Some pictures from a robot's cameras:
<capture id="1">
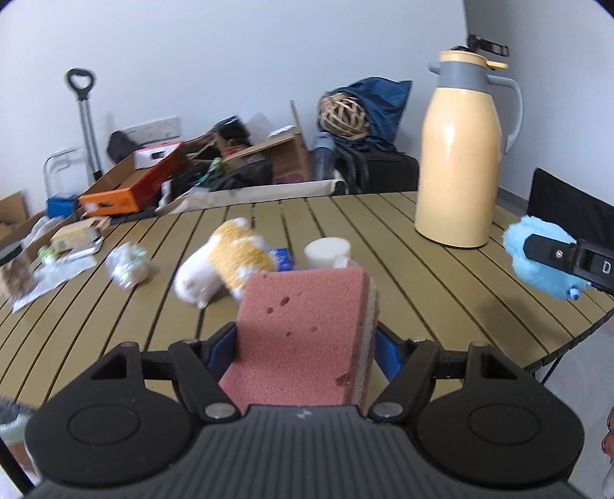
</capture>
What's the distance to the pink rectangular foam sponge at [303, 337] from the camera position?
12.0 centimeters
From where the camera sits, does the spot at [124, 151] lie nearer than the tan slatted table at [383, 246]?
No
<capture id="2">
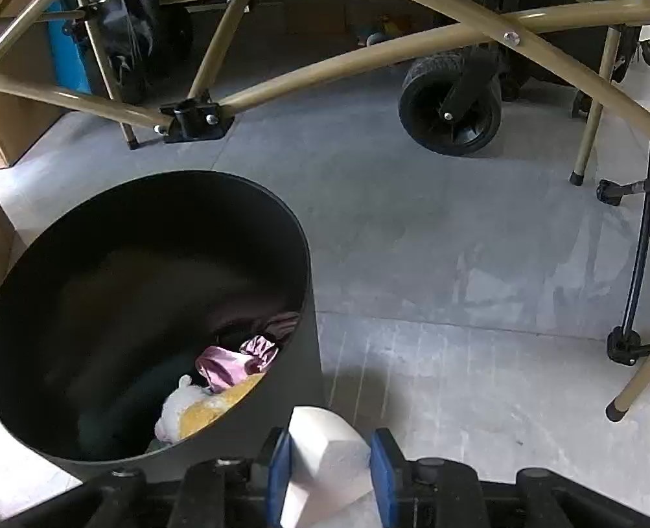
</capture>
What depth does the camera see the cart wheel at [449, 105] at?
70.4 centimeters
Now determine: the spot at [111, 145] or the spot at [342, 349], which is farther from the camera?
The spot at [111, 145]
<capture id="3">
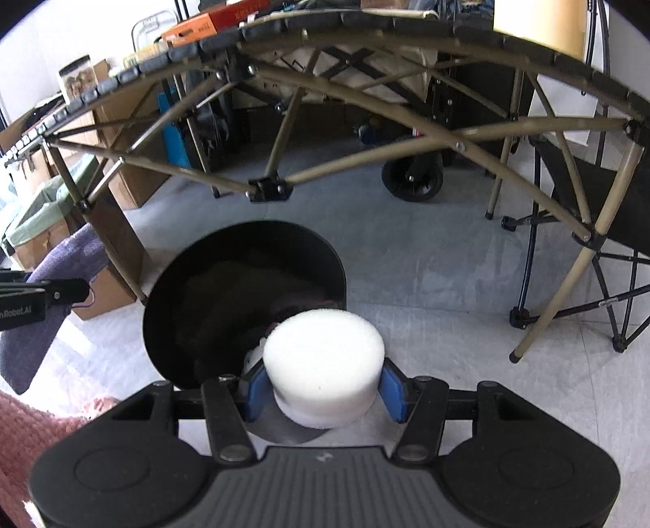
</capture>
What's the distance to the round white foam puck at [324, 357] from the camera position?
12.2 centimeters
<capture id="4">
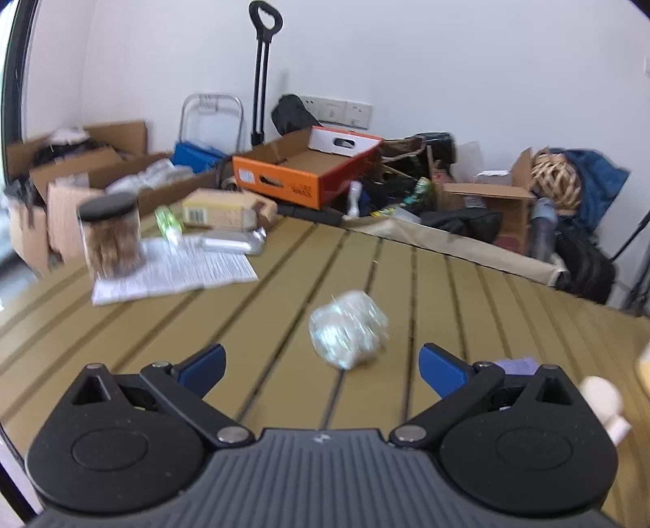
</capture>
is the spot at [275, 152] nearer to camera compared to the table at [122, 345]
No
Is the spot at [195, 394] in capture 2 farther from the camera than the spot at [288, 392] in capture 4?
Yes
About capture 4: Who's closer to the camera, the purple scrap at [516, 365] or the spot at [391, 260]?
The purple scrap at [516, 365]
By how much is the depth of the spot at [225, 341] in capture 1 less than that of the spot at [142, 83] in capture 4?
89.1 centimeters
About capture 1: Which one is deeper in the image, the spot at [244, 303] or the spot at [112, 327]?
The spot at [112, 327]
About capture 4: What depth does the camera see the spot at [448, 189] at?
60.0 centimeters
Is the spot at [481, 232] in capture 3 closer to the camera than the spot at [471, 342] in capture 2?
No
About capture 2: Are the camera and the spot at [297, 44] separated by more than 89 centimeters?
Yes
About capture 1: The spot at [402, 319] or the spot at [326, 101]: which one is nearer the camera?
The spot at [402, 319]
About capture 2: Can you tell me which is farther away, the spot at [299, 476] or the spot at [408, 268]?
The spot at [408, 268]
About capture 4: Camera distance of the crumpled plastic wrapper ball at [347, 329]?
23.4 centimeters
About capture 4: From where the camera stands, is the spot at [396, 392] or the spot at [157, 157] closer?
The spot at [396, 392]
